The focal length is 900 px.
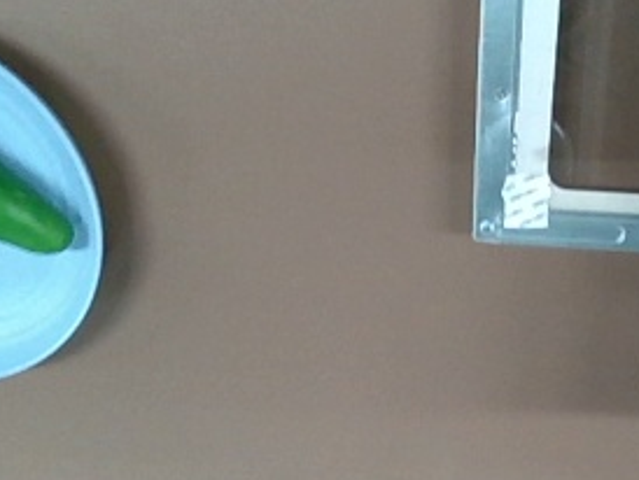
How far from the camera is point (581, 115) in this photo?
503 millimetres

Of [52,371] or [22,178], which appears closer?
[22,178]

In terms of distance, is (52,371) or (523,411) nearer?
(523,411)

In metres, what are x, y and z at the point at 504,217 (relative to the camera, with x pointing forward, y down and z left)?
(0.490, -0.012, -0.102)

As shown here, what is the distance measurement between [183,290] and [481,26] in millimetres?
257

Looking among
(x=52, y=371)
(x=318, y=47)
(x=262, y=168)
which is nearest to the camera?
(x=318, y=47)

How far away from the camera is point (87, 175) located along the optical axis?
1.813ft

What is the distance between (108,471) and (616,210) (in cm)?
40.0

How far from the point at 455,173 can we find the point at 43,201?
0.24 meters

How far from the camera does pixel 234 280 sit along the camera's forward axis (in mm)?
583

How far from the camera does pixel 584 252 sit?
53.2 cm

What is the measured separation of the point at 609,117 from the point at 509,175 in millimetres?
74

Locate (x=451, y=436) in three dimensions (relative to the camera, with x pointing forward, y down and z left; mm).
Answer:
(599, 133, -89)

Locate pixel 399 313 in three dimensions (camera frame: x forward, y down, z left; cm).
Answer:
(57.0, 4.7, -5.2)

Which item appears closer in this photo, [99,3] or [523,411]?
[99,3]

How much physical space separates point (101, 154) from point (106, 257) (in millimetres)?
67

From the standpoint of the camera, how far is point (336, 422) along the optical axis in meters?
0.61

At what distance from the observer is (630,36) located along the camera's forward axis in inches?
18.93

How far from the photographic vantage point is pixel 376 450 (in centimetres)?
61.3

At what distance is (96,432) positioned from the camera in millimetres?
648

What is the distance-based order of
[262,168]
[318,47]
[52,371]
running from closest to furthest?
[318,47] → [262,168] → [52,371]

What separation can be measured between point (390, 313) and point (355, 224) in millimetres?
63

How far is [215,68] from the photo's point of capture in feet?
1.75
